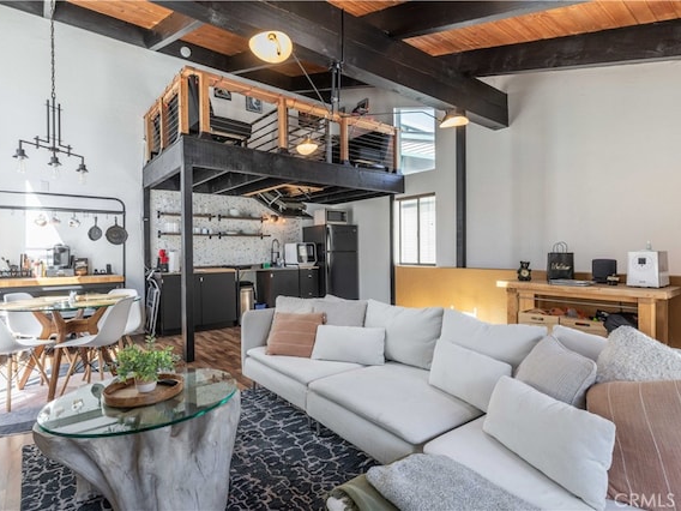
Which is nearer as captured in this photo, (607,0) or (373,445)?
(373,445)

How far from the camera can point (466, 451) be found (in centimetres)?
158

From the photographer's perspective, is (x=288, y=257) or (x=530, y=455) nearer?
(x=530, y=455)

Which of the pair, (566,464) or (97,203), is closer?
(566,464)

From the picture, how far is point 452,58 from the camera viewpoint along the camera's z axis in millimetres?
4175

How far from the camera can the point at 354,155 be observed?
6266 mm

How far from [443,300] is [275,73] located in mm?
5487

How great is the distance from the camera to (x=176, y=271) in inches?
237

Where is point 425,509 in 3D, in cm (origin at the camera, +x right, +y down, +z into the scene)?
(27, 81, 119)

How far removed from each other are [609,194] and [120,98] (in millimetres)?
7101

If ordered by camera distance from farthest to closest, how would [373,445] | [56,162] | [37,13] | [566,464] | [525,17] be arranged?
[37,13], [56,162], [525,17], [373,445], [566,464]

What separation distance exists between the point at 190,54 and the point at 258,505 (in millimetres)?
6980

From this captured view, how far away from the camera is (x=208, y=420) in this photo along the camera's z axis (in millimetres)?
1882

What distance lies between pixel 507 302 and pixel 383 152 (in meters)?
3.30

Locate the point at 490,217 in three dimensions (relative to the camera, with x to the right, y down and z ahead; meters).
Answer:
(2.22, -0.56, 5.44)

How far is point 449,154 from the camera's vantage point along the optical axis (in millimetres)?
5979

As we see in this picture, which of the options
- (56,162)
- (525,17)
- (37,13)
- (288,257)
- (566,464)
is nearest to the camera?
(566,464)

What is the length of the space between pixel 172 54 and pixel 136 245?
3.30m

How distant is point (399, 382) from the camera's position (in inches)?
93.4

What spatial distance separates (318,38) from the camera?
9.91 feet

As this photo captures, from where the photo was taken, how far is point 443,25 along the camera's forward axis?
3.01m

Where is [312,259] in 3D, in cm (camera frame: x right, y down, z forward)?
(-57, 9, 762)

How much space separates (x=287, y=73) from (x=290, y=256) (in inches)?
145
